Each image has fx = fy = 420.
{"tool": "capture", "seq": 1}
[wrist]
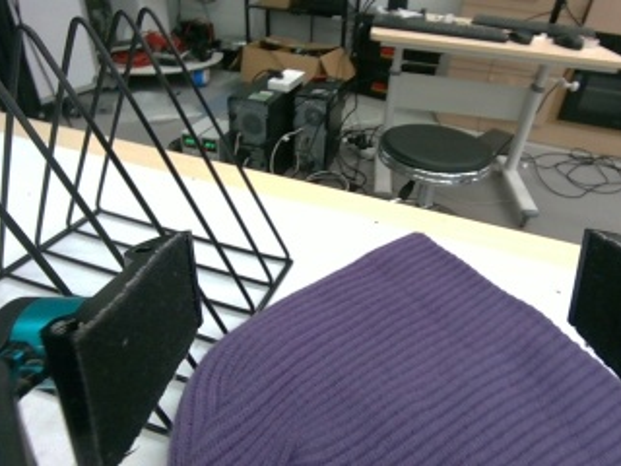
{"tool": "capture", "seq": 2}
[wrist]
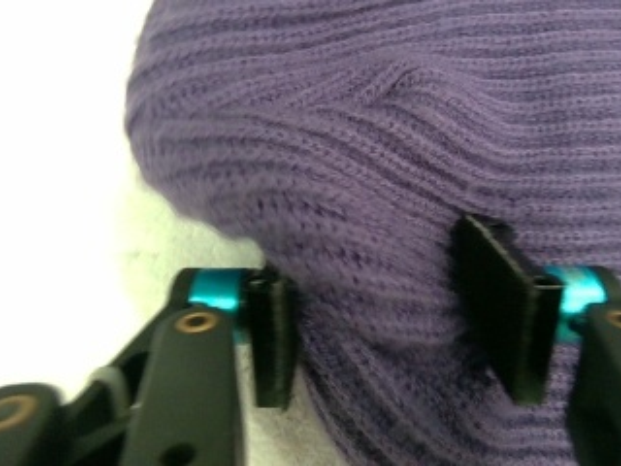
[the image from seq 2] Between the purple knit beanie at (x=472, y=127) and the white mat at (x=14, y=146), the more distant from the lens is the white mat.
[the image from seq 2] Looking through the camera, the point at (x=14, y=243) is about 0.11 m away.
